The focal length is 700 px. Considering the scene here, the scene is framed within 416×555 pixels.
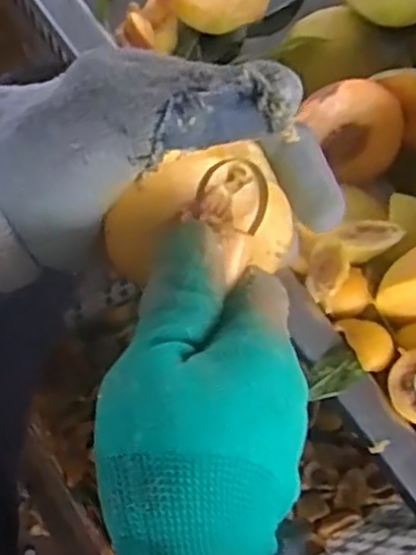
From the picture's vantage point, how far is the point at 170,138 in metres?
0.235

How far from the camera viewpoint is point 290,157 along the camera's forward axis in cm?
27.3

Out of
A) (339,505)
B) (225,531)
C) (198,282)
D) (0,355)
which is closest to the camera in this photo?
(225,531)

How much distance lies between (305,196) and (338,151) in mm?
146

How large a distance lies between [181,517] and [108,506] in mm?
25

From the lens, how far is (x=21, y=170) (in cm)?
24.1

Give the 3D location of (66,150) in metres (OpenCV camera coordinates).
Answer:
(-0.048, -0.042, 0.234)

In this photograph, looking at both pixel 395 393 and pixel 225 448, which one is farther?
pixel 395 393

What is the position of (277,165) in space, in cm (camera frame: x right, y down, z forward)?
(2.5, -4.1, 27.4)

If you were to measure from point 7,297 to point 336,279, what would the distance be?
18.9cm

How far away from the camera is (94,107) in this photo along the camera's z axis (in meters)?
0.233

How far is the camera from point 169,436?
201 mm

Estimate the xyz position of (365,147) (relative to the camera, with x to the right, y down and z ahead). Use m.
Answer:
(0.085, -0.070, 0.413)

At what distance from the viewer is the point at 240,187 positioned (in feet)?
0.881

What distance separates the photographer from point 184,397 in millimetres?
207

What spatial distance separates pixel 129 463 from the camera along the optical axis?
0.668ft

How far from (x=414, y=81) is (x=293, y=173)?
0.550 ft

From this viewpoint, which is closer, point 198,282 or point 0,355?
point 198,282

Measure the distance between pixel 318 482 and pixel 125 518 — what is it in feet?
1.851

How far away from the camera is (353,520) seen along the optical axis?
2.374 ft

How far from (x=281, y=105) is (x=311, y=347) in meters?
0.146

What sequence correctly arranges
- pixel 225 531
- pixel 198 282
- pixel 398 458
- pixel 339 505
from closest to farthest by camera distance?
pixel 225 531
pixel 198 282
pixel 398 458
pixel 339 505
